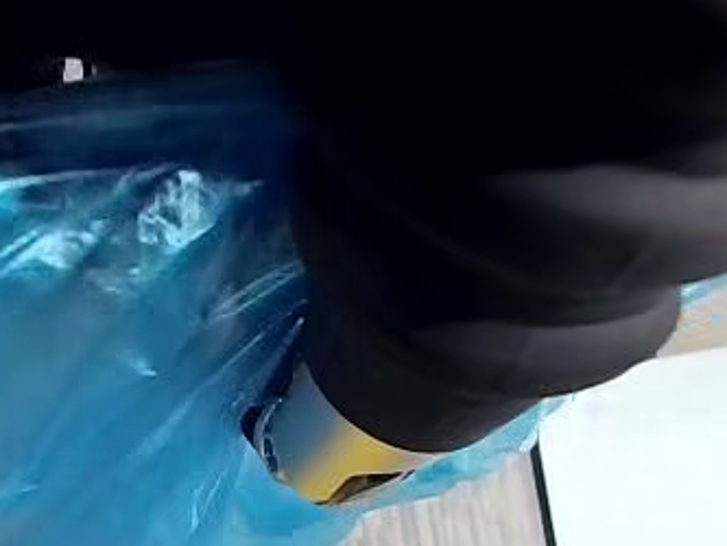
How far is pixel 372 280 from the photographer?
8.0 cm

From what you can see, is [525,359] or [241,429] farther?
[241,429]

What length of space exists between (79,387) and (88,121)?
0.04 m

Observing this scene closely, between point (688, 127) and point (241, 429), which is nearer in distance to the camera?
point (688, 127)

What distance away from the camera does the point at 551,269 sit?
7.1 cm

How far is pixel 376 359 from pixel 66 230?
0.178ft

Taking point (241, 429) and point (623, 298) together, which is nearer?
point (623, 298)

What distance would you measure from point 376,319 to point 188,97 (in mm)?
39

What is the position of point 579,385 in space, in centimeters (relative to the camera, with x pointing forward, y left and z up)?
(8.7, -2.8, -1.5)

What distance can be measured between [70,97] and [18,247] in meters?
0.03

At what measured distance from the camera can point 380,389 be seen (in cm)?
8.9

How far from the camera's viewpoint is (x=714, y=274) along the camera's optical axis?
72 mm

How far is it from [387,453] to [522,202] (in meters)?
0.04

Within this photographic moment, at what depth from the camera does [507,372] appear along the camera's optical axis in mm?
81

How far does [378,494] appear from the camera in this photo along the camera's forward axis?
0.410 ft

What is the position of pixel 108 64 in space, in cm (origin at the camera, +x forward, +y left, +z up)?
(8.5, 3.2, 2.6)

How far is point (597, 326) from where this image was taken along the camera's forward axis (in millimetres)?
78

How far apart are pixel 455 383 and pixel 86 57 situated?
0.206 ft

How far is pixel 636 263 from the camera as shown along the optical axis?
0.230 ft

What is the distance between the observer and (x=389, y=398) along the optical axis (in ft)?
0.29

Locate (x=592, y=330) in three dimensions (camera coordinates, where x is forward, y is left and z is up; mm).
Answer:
(78, -26, -7)
